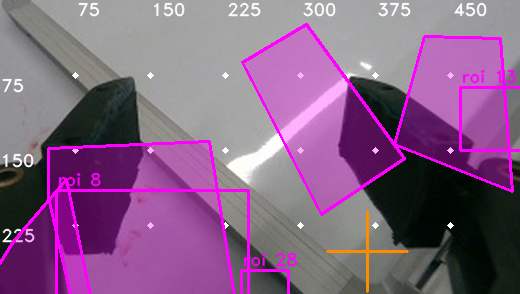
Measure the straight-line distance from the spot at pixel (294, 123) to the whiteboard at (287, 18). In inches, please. about 2.9 inches
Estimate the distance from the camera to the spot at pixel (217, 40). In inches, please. about 8.0 inches
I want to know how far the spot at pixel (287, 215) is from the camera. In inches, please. about 5.8 inches
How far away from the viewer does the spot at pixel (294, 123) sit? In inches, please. about 6.8 inches
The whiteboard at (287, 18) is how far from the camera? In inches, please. about 8.3 inches
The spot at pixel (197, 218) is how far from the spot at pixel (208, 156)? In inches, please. about 1.0 inches
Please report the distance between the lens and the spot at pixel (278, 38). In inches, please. about 8.0 inches
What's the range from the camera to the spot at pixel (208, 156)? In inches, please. about 6.1 inches
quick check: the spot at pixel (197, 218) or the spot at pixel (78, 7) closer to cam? the spot at pixel (197, 218)
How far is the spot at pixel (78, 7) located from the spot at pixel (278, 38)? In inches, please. about 5.3 inches
